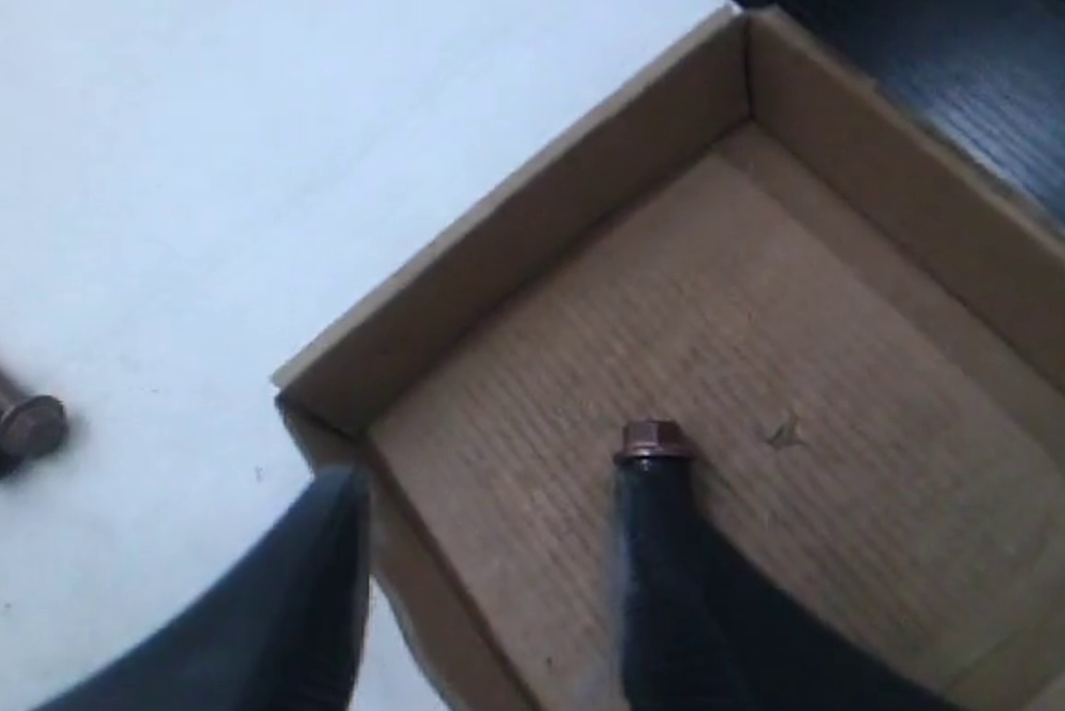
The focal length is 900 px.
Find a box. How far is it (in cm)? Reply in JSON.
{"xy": [514, 248], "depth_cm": 24.8}
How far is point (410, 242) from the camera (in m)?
0.28
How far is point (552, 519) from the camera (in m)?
0.24
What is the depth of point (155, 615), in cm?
25.9
